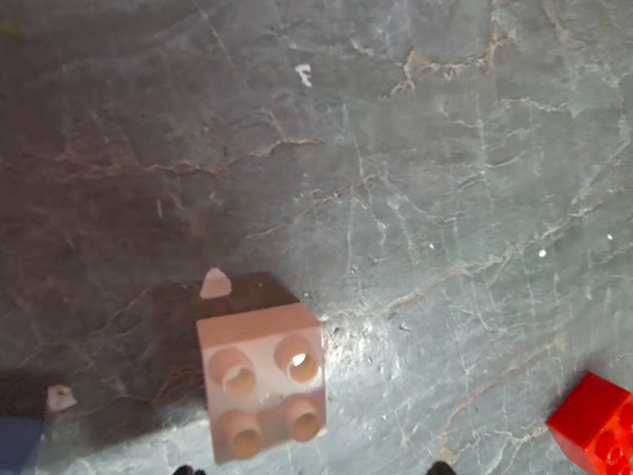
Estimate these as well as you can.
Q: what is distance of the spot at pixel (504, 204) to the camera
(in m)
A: 0.141
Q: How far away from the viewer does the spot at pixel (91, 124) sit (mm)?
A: 92
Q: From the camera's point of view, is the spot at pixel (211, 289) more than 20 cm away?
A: no
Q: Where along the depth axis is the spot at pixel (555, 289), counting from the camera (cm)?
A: 15.9
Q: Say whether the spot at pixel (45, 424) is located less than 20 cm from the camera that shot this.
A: yes
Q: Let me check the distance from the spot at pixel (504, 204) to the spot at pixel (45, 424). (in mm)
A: 157
